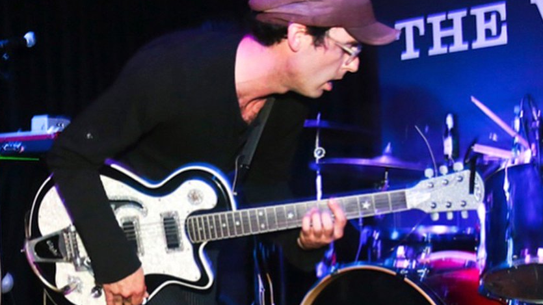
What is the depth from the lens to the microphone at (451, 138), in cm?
490.6
